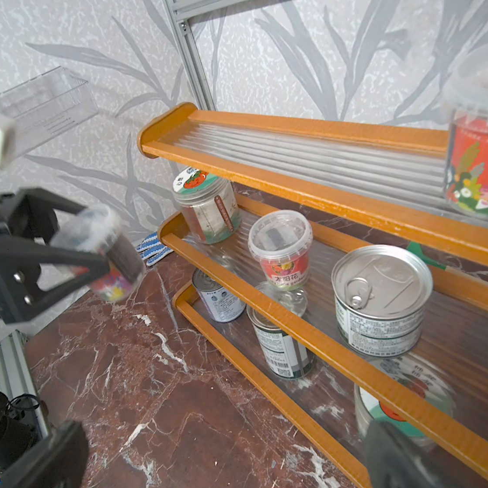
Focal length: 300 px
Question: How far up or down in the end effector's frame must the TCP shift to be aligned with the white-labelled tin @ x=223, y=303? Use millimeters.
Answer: down by 185

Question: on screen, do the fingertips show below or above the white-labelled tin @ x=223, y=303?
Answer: below

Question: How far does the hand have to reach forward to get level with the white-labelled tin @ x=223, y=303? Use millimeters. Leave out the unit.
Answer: 352

